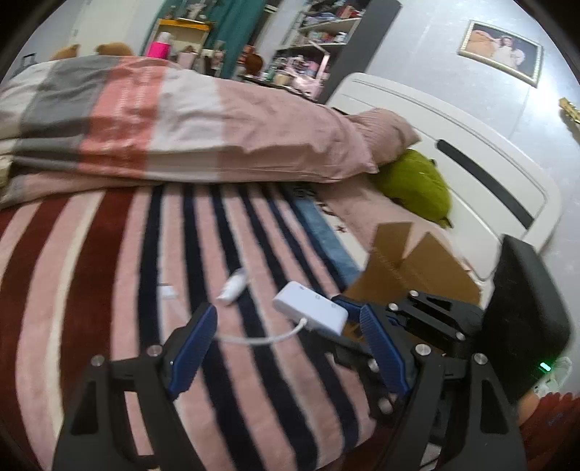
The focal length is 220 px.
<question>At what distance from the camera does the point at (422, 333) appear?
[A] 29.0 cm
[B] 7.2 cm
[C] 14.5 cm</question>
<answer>[C] 14.5 cm</answer>
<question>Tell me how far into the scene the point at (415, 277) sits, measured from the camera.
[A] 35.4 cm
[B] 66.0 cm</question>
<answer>[A] 35.4 cm</answer>
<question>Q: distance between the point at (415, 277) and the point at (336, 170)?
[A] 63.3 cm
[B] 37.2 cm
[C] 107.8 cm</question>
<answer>[B] 37.2 cm</answer>
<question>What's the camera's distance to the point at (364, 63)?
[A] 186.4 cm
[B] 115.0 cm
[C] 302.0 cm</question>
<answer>[B] 115.0 cm</answer>
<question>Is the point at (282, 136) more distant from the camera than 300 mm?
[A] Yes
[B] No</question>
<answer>[A] Yes</answer>
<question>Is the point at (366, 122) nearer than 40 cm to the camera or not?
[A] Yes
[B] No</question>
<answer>[B] No</answer>
